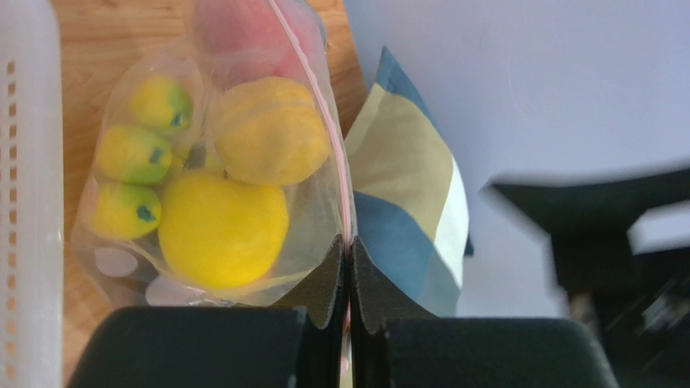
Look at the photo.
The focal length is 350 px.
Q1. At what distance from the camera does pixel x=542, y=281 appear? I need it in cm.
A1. It's roughly 69.2cm from the lens.

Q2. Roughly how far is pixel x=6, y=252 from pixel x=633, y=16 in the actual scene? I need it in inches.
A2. About 27.1in.

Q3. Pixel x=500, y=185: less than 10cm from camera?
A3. no

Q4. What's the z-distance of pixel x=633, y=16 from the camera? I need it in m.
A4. Depth: 0.474m.

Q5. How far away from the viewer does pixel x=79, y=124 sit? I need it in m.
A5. I'd say 0.267m.

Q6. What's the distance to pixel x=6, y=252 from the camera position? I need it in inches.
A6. Somewhere near 6.5in.

